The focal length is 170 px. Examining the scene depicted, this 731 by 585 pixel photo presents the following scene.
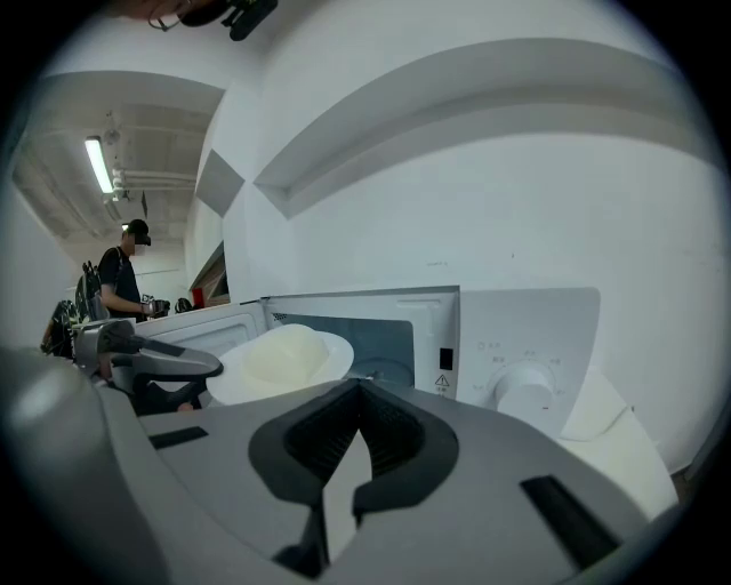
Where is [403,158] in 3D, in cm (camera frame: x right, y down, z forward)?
(10.3, -35.1, 37.8)

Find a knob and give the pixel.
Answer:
(525, 383)

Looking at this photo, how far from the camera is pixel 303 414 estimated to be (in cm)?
6.3

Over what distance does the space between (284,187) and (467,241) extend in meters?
0.74

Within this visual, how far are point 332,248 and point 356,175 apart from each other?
0.800 feet

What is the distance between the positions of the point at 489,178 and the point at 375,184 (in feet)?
0.95

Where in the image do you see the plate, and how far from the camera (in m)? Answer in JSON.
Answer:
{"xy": [229, 377], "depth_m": 0.123}

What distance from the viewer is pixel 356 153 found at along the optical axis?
449 millimetres

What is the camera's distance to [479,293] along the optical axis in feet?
0.31

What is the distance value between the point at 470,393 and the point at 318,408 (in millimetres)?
108

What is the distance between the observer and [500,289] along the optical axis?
0.09 metres

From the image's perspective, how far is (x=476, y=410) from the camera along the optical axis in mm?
62

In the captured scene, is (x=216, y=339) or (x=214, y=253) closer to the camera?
(x=216, y=339)

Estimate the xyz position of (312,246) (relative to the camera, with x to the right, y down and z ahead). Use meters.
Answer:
(-0.193, -0.172, 0.616)

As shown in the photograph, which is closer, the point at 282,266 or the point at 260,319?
the point at 260,319

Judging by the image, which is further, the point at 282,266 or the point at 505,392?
the point at 282,266

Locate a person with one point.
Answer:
[120,281]

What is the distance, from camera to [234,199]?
60.8 cm

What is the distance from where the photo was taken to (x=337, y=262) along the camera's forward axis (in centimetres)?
55.8

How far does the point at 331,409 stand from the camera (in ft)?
0.25
